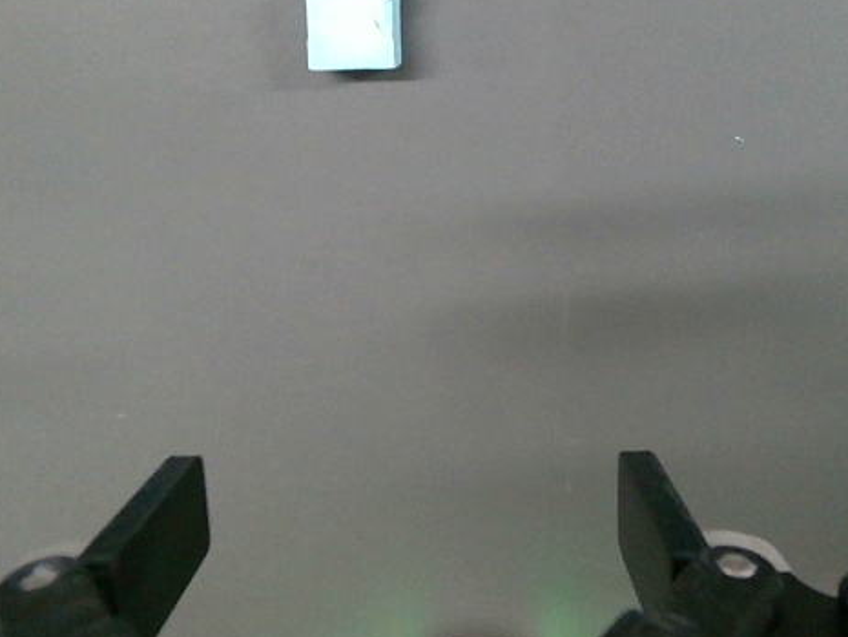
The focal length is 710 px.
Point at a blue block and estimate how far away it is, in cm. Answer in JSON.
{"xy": [354, 20], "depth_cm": 46.5}
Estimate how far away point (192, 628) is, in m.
0.656
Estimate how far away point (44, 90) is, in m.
0.524
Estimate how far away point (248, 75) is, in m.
0.523
